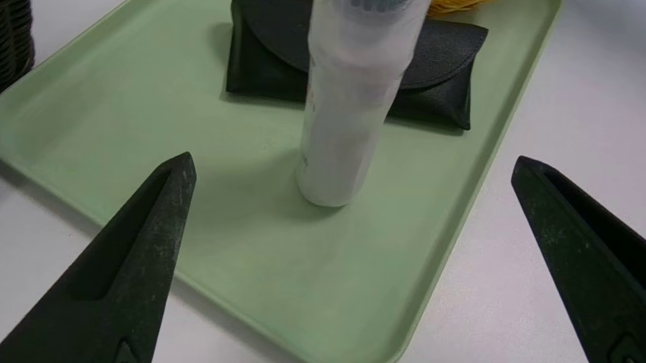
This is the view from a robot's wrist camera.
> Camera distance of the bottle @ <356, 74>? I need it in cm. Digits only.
15.7
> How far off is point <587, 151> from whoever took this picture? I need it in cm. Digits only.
30.2
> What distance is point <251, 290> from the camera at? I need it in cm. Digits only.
22.6
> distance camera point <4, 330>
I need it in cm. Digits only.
20.5
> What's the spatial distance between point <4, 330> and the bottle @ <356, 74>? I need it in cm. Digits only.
20.7
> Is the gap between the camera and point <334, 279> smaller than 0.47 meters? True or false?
True.
